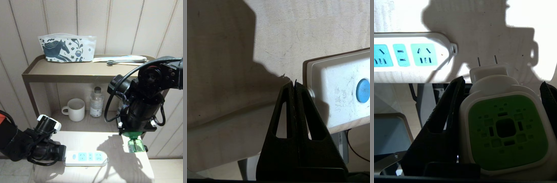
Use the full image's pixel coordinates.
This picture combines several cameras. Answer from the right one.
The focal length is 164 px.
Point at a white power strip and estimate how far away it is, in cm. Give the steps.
Position in the image: (390, 53)
Edges: (392, 33), (392, 71)
Size in pixels = 71 - 33 = 38 px
True size ≈ 6.1 cm
Depth = focal length * true size / size in pixels = 164 * 6.1 / 38 = 26.3 cm
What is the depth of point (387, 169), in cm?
38.1
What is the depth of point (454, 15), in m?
0.244
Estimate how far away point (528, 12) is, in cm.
24.3
